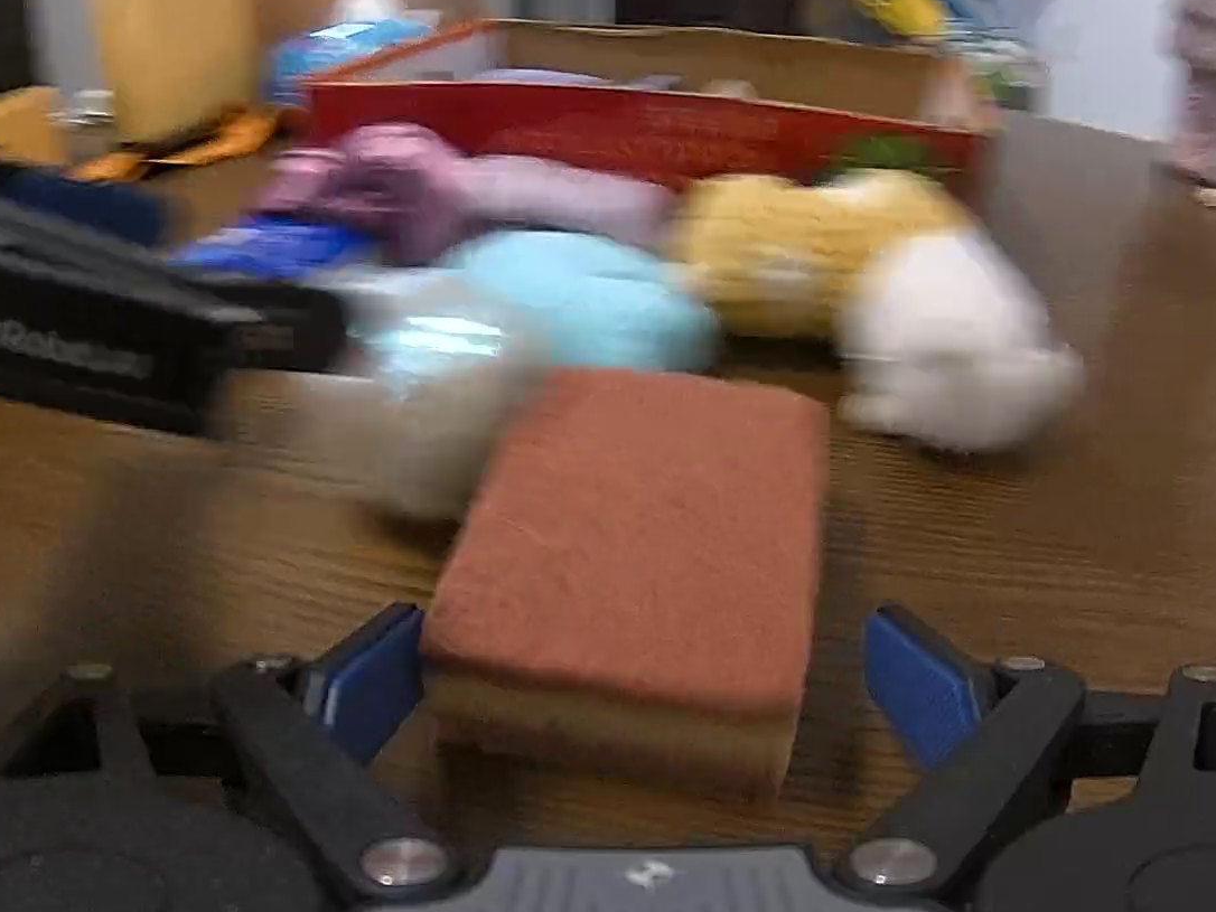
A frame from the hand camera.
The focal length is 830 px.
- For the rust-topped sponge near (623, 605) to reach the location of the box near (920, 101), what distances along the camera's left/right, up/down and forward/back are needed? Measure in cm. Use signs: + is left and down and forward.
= (-18.0, -24.1, 36.2)
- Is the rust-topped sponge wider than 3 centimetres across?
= Yes
